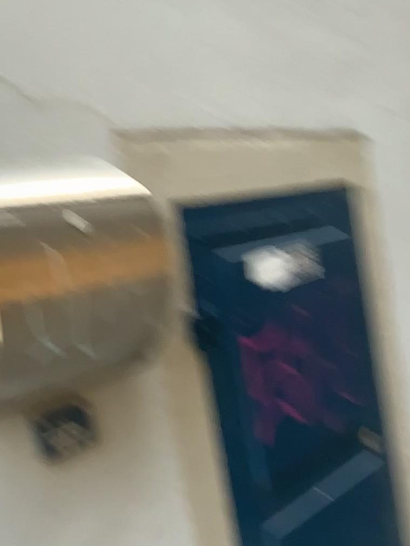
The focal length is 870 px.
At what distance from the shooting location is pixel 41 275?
1.19 metres

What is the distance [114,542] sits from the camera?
1.39 meters

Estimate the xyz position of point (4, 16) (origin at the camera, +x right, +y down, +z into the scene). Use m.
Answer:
(-0.29, -0.37, 1.35)

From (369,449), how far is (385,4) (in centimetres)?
122

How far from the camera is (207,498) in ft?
5.23

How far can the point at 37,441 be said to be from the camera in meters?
1.29

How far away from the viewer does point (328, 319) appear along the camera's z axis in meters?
1.99

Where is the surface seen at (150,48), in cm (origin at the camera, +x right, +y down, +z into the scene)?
(-9, -40, 161)

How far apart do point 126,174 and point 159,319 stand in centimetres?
25

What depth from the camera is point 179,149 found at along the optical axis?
1.65m

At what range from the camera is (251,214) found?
5.95 feet

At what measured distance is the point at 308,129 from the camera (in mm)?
2028

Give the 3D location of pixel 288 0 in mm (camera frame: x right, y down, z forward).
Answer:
(189, -609, 2014)

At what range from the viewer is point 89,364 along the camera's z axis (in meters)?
1.30
